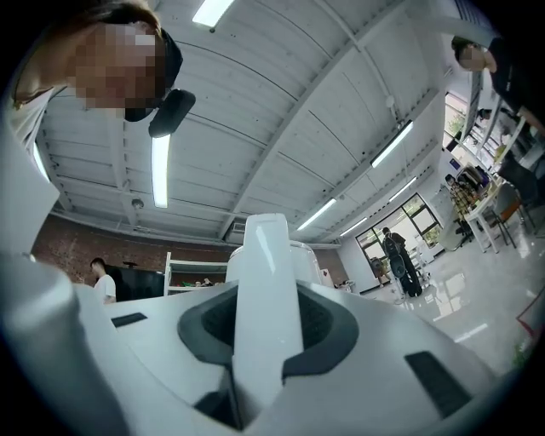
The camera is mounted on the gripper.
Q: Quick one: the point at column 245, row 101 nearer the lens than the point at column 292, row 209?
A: Yes.
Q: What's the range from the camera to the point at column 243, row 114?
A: About 1.37 m.
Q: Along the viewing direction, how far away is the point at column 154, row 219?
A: About 2.34 m.
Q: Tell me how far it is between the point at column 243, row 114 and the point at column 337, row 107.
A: About 1.37 m.
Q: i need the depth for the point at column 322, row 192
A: About 3.04 m.
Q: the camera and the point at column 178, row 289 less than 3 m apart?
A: Yes.
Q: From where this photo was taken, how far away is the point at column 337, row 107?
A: About 1.46 m.
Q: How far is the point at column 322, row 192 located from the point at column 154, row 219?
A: About 4.07 m.
